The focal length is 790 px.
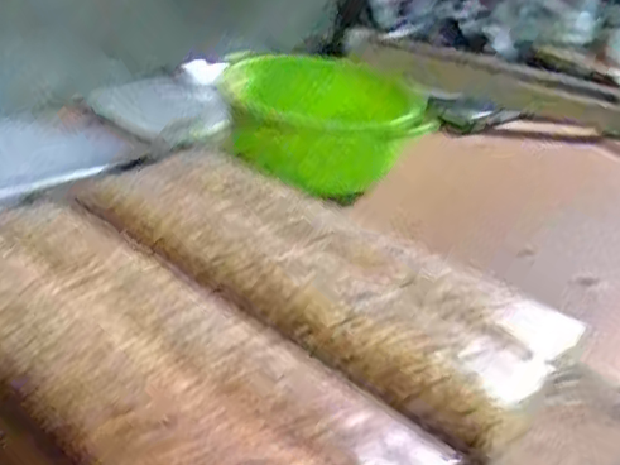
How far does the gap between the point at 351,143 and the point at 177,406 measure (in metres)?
0.403

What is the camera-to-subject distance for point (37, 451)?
0.432 meters

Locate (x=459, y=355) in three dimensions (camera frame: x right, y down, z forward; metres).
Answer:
(0.090, 0.074, 0.480)

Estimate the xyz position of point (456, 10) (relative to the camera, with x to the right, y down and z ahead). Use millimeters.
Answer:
(218, -331, 1187)

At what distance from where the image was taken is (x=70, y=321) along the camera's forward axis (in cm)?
47.7

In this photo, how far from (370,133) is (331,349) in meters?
0.297

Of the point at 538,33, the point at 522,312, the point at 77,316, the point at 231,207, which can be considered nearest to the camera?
the point at 77,316

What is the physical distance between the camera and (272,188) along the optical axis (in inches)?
25.16

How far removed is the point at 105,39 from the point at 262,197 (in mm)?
470

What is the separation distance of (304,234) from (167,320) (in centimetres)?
14.4

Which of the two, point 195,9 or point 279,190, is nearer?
point 279,190

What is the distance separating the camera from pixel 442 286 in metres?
0.542

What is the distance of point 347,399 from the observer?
44.4 cm

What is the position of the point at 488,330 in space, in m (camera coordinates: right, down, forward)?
(0.115, 0.063, 0.514)

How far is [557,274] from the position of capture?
3.829ft

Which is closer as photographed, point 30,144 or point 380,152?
point 380,152

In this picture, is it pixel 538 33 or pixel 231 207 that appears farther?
pixel 538 33

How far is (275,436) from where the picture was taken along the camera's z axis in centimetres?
41.0

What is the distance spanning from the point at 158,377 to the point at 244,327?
0.072 meters

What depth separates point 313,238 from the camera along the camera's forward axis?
0.593 meters

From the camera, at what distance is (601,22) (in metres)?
1.247

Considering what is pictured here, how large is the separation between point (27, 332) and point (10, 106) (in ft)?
1.669

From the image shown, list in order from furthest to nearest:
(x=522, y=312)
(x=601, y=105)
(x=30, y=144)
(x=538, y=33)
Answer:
(x=538, y=33) > (x=601, y=105) > (x=30, y=144) > (x=522, y=312)
